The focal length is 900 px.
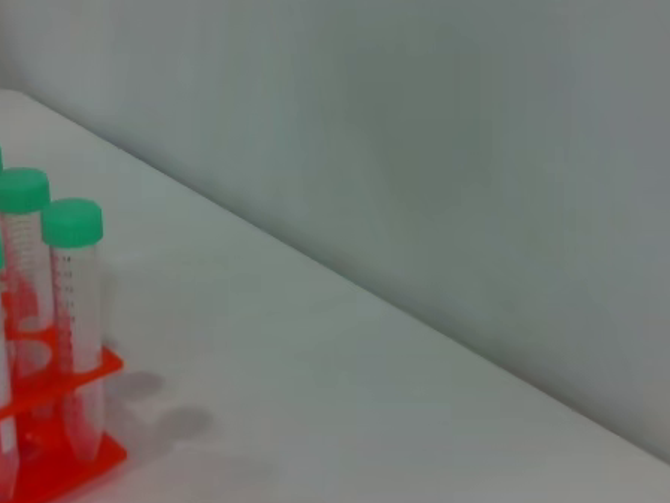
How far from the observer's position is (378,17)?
45.3 cm

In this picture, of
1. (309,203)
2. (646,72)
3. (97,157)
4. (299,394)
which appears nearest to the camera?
(646,72)

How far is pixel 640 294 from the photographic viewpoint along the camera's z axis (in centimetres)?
39.6

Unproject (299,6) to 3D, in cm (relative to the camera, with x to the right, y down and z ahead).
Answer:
(-2.0, -13.4, 49.3)

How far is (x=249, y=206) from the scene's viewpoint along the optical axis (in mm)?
588

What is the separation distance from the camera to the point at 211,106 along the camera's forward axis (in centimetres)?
58.2

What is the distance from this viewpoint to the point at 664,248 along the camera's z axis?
1.246 ft

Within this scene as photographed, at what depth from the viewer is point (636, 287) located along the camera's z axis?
397 mm

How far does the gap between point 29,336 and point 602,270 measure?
9.65 inches

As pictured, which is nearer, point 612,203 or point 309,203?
point 612,203

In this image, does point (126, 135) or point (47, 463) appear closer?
point (47, 463)

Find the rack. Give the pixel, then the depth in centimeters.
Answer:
(30, 475), 36.5 centimeters

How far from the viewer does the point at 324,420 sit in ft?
1.382

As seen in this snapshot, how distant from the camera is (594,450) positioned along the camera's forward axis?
41.4cm

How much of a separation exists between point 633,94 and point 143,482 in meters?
0.257

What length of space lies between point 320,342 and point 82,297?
0.165m

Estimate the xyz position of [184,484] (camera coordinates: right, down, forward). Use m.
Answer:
(-0.062, 0.096, 0.380)

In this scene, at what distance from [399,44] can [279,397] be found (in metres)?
0.184
